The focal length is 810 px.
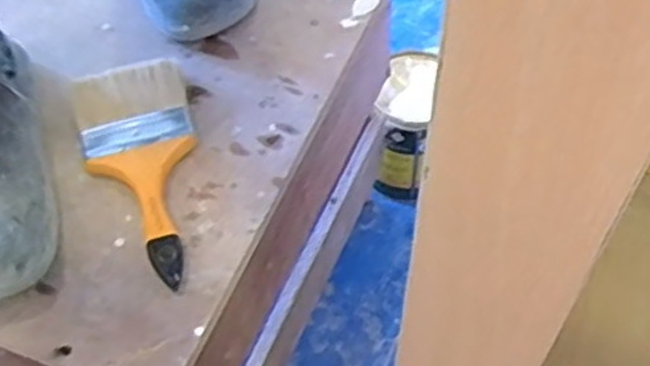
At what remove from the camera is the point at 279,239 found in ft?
2.93

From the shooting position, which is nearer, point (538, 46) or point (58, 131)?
point (538, 46)

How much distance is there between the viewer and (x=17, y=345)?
2.118 feet

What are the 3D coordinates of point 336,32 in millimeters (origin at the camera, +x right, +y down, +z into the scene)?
(12, -152, 814)

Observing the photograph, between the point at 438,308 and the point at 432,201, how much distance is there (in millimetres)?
86

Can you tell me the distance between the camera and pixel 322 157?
0.95 m

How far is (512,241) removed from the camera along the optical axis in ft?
1.00

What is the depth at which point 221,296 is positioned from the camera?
2.154 ft

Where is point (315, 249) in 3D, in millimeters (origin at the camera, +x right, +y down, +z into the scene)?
(-13, 93, 1133)

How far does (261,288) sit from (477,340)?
0.51m

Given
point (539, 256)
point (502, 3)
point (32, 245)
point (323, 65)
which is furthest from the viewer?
point (323, 65)

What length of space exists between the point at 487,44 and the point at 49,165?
577 millimetres

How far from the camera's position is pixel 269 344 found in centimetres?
102.1

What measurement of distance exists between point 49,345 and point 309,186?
0.38 meters

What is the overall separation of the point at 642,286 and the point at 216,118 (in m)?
0.86

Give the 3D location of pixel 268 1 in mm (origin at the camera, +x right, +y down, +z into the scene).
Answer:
(-59, -187, 838)

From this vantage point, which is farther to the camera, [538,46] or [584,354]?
[584,354]

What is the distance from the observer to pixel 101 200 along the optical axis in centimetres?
70.4

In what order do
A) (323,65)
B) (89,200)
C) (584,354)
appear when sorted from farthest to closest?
(584,354) > (323,65) > (89,200)

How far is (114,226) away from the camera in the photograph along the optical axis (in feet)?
2.26

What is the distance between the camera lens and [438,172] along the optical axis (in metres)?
0.29

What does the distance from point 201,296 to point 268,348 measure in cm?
38.4

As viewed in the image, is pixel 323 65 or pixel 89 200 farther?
pixel 323 65
